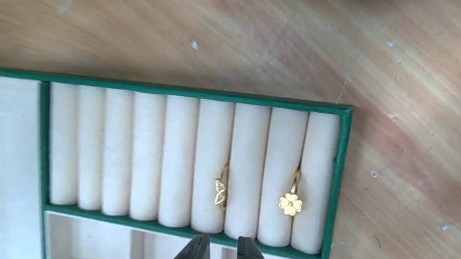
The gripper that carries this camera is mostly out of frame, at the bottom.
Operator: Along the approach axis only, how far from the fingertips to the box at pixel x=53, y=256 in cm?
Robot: 4.3 centimetres
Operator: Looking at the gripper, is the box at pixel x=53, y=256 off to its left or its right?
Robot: Left
